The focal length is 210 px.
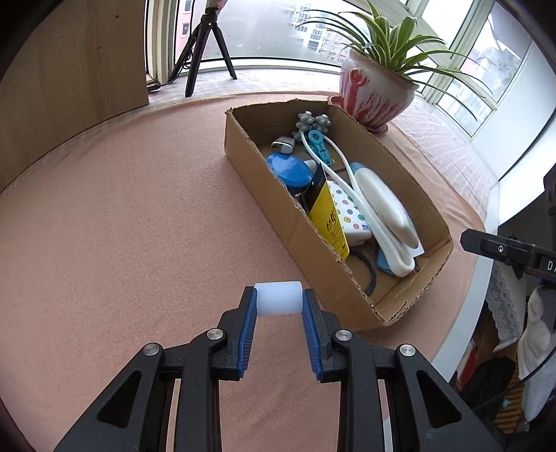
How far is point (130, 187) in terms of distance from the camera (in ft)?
0.665

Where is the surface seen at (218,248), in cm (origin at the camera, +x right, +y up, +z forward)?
(-5.7, -1.0, 19.4)

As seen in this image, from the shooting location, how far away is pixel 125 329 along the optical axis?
0.449 feet

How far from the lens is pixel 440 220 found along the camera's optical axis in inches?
7.95

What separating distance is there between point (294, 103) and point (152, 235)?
0.235 m

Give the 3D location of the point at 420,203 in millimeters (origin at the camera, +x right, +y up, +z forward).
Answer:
(174, 42, 221)

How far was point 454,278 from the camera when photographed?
0.245 m

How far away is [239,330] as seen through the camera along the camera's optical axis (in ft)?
0.275

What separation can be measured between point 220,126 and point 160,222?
0.594 feet

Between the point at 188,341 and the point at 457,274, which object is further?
the point at 457,274

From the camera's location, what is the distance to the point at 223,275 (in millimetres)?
183

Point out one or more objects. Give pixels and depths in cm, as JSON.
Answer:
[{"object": "cardboard box", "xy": [313, 250], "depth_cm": 16.0}, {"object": "desk", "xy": [122, 226], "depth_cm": 17.9}, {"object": "small white cylinder", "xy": [278, 298], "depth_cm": 12.0}]

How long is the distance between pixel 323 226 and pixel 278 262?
0.182ft

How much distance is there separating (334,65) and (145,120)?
713 millimetres

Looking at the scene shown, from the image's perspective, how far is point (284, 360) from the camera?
0.158 metres

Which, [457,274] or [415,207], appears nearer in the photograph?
[415,207]

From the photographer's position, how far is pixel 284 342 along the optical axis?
166 millimetres

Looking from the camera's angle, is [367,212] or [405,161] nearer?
[367,212]
